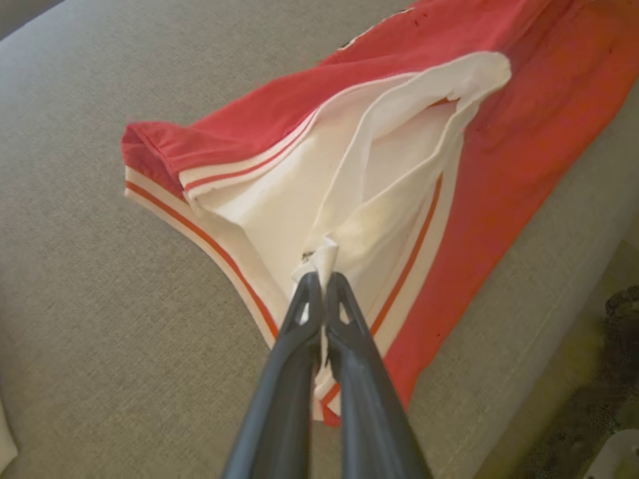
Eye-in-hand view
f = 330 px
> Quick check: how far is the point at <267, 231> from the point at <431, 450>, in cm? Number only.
13.1
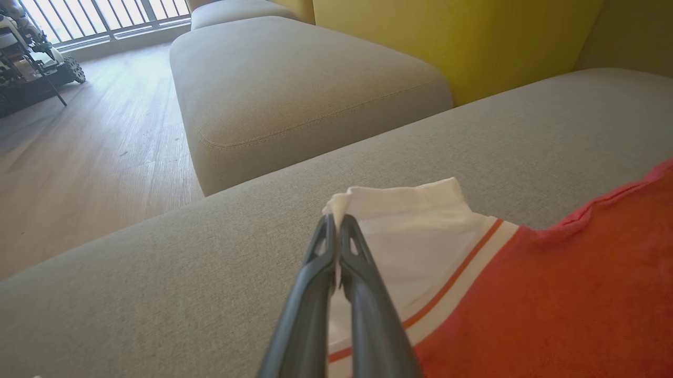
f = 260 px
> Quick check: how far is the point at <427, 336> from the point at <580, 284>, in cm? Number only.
10.7
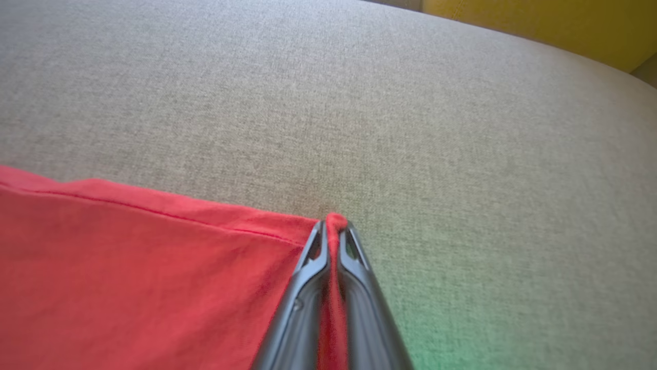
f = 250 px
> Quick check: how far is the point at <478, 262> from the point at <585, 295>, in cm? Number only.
5.1
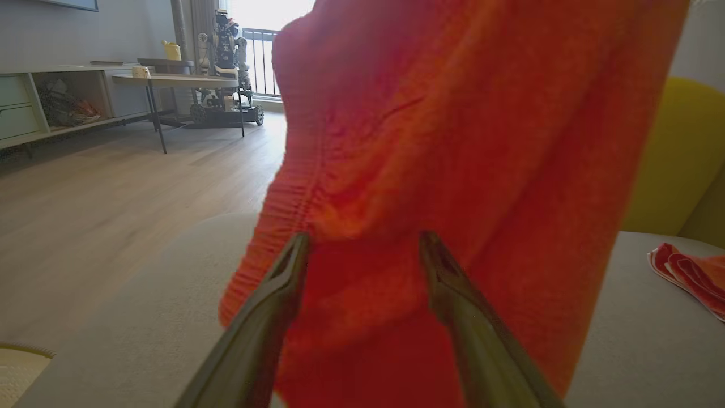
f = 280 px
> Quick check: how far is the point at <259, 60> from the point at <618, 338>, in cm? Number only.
367.7
